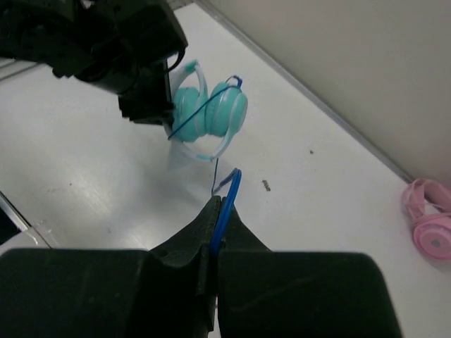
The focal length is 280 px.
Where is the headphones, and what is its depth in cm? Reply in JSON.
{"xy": [433, 228], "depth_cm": 61.4}
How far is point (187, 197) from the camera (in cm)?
56.9
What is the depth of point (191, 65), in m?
0.444
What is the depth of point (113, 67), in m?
0.284
